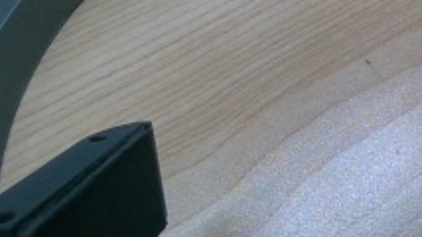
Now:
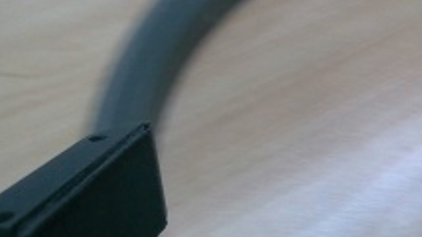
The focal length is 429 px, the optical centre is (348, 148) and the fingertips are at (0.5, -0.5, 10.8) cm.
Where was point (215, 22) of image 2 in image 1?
out of view
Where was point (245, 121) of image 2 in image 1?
[117, 99]
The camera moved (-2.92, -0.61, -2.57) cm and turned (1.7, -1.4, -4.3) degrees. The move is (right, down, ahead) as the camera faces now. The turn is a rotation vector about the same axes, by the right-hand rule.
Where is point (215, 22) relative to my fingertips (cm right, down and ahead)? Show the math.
In image 1: out of view, so can't triangulate
Depth by eye ≈ 17.7 cm
Right of the camera = (x - centre x) * depth / focal length = (215 - 348) * 17.7 / 429 = -5.5 cm
Down from the camera = (y - centre y) * depth / focal length = (22 - 148) * 17.7 / 429 = -5.2 cm
Offset = (right, down, depth) - fingertips = (-5.5, -5.2, 17.7) - (0.5, -0.5, 10.8) = (-6.0, -4.7, 6.9) cm
Would the fingertips close on that exact spot? no
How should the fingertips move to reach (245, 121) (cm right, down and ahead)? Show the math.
In image 1: (117, 99)
Lens distortion: small
With the camera's turn undone = (117, 99) rotated by (-1.7, 1.4, 4.3) degrees = (135, 96)
Parallax in x = 135 - 245 = -110 px
Pixels from centre = 135 - 348 = -213 px
Depth = (focal length * move right - pixels from centre * move ahead) / parallax = (429 * (-2.92) - (-213) * (-2.57)) / (-110) = (-1252.68 - 547.41) / (-110) = -1800.09 / (-110) = 16.4 cm
Right of the camera = (x - centre x) * depth / focal length = (245 - 348) * 16.4 / 429 = -3.9 cm
Down from the camera = (y - centre y) * depth / focal length = (121 - 148) * 16.4 / 429 = -1.0 cm
Offset = (right, down, depth) - fingertips = (-3.9, -1.0, 16.4) - (0.5, -0.5, 10.8) = (-4.4, -0.5, 5.6) cm
Would the fingertips close on that exact spot? no
